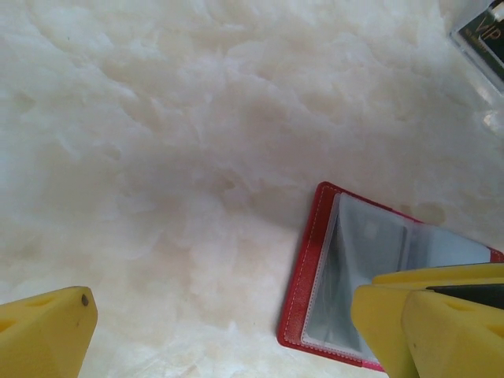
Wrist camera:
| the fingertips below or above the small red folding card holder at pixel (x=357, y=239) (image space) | below |
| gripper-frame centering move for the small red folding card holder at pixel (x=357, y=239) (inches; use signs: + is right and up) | [2.9, -1.9] |
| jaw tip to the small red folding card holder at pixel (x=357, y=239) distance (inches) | 5.4 |
